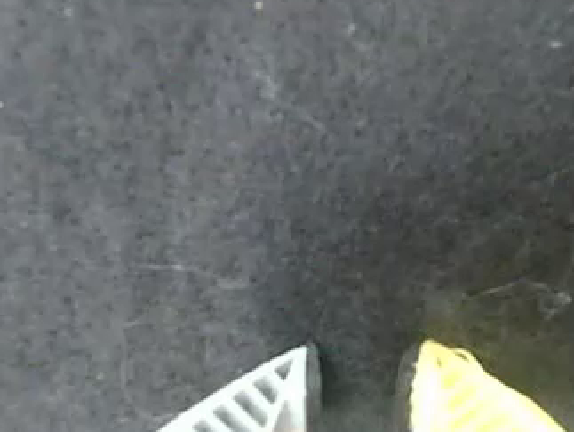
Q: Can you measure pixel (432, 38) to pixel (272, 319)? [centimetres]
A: That's roughly 5.4 centimetres.
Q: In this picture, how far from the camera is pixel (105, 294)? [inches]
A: 5.5 inches from the camera.
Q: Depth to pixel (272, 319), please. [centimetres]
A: About 13.7 centimetres.
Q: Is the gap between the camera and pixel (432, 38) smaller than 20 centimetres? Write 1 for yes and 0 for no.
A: 1
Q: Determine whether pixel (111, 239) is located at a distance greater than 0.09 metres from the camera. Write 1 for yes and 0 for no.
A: 1
